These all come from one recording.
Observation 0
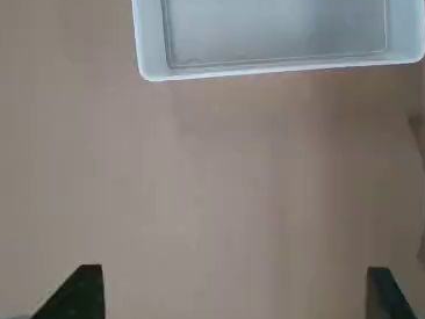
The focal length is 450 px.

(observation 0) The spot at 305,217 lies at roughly 62.6 cm from the camera.
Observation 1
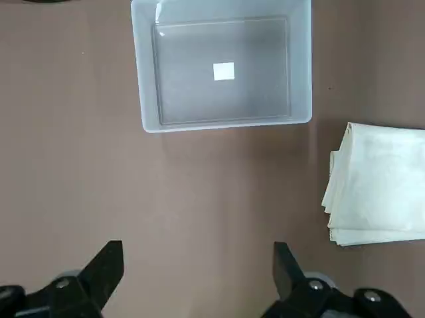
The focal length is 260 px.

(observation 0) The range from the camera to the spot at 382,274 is 13.1 cm.
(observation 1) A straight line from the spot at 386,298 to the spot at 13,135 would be 73.3 cm long.
